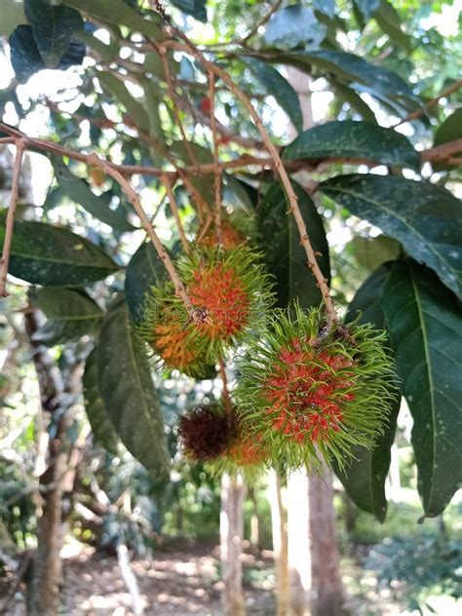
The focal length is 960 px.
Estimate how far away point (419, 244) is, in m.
0.383
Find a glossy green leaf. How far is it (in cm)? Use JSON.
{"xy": [374, 458], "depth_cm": 40.3}
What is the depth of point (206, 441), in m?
0.436
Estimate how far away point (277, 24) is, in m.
0.544
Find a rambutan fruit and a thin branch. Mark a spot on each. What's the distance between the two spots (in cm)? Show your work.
Rambutan fruit: at (315, 388), depth ≈ 35.3 cm
Thin branch: at (277, 166), depth ≈ 35.9 cm
Offset in the image plane ≈ 8.4 cm
Depth offset = 35.9 - 35.3 = 0.6 cm
Distance = sqrt(offset in the image plane^2 + depth offset^2) = sqrt(8.4^2 + 0.6^2) = 8.4 cm
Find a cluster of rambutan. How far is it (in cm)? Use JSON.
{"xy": [215, 299], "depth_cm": 39.5}
